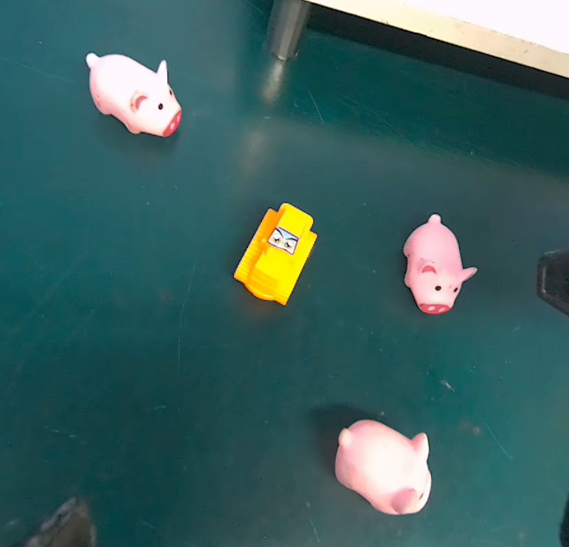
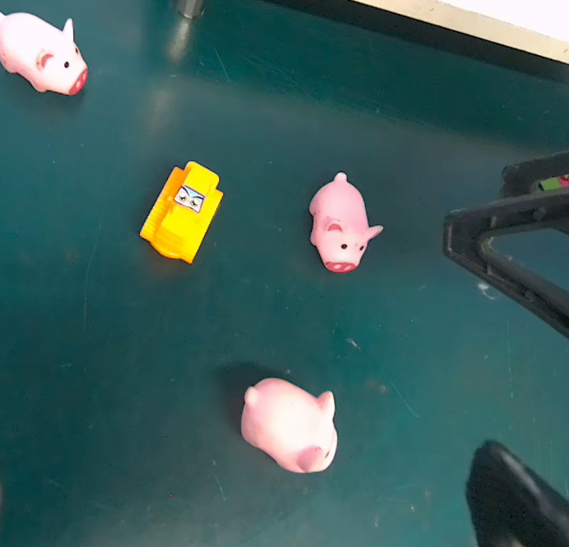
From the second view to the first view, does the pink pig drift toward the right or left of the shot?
Right

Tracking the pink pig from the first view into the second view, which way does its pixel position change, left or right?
Left

